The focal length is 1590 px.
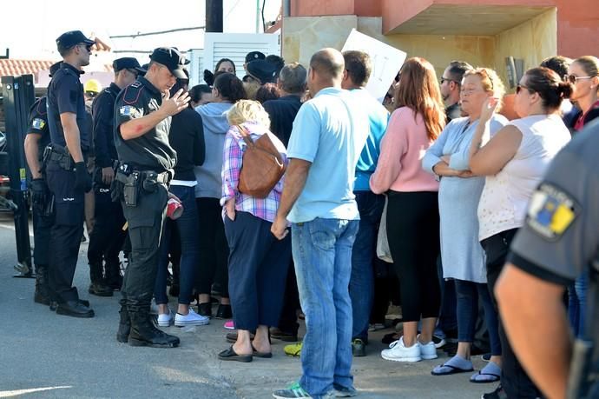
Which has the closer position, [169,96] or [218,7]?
[169,96]

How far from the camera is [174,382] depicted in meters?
9.93

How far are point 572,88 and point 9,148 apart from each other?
883 centimetres

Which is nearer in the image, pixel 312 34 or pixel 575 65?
pixel 575 65

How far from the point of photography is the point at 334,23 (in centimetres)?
1957

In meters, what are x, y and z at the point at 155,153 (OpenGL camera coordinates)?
(-1.01, 0.32, -11.23)

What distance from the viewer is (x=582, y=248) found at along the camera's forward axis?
10.2 ft

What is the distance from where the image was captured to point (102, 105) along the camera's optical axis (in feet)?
47.3

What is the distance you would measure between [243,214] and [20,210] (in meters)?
6.20

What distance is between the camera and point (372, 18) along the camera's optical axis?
774 inches

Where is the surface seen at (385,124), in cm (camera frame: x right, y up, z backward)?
(59, 51, -1091)

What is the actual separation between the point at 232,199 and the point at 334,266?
70.2 inches

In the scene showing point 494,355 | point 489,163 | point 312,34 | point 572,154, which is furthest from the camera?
point 312,34

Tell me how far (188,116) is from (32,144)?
6.33ft

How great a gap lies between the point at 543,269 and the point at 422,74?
24.1 feet

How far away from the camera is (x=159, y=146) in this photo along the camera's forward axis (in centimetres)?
1126

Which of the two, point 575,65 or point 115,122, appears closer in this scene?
point 575,65

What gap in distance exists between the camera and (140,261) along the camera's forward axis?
11171 mm

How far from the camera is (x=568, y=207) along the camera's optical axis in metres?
3.09

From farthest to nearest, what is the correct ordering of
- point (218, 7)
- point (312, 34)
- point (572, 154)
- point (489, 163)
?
point (218, 7)
point (312, 34)
point (489, 163)
point (572, 154)

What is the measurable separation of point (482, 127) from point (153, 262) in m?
3.26

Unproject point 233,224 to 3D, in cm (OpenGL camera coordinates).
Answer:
(-44, -17, -1066)

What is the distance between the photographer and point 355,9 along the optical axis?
65.1 ft
